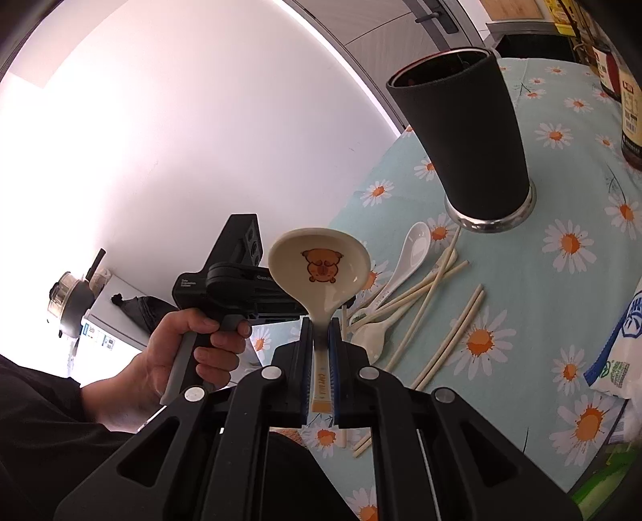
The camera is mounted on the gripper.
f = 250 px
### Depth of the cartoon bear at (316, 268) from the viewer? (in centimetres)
10.3

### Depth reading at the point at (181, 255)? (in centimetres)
127.6

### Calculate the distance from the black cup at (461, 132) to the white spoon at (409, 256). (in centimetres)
15.0

